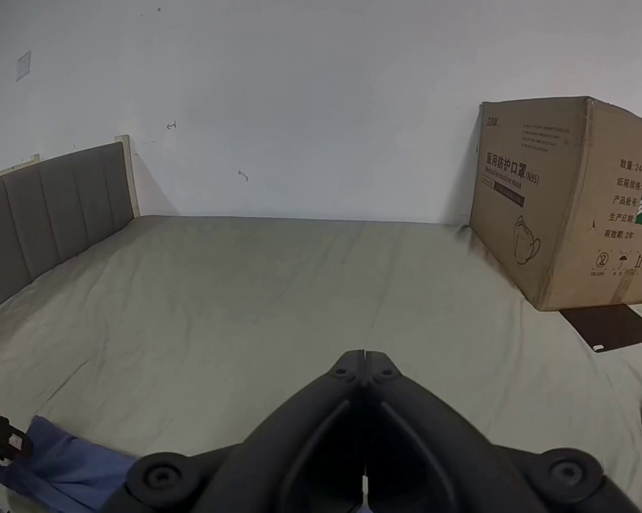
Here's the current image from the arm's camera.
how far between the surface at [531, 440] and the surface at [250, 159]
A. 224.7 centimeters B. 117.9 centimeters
B
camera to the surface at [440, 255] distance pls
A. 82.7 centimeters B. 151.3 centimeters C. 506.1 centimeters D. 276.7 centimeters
A
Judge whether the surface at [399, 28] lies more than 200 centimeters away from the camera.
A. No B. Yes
A
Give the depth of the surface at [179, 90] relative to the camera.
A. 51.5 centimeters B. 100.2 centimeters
B
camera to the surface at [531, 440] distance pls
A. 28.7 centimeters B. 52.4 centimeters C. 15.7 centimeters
A
